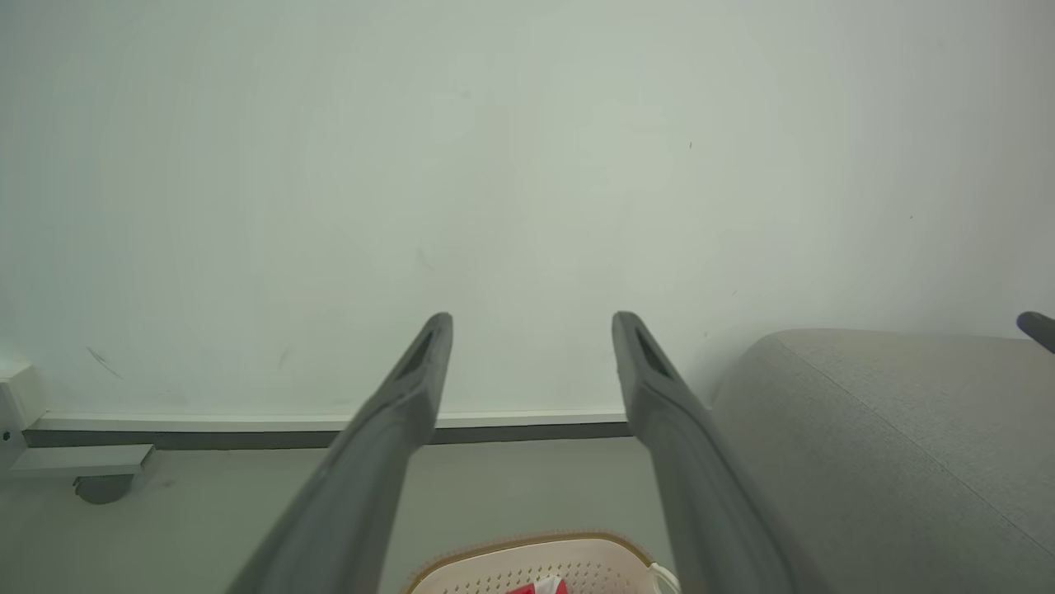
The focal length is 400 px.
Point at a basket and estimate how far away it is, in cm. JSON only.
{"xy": [527, 558], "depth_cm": 47.0}
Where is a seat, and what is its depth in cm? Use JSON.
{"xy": [889, 446], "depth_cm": 46.8}
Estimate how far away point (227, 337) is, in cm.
57.7
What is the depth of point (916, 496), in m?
0.426
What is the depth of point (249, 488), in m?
0.597
